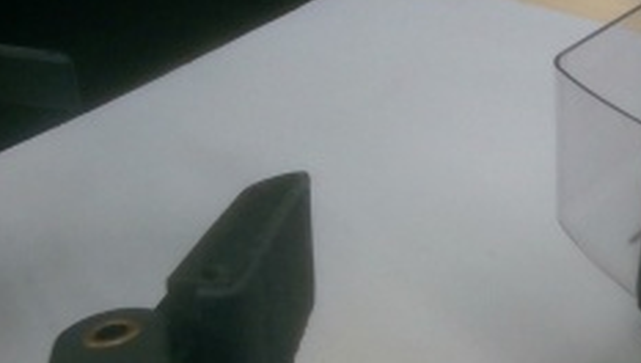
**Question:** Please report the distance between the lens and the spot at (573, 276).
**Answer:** roughly 288 mm

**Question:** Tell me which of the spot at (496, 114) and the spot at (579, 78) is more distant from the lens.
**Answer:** the spot at (496, 114)

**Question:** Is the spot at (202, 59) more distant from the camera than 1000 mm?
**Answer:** no

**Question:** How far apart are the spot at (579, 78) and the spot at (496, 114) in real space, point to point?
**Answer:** roughly 254 mm

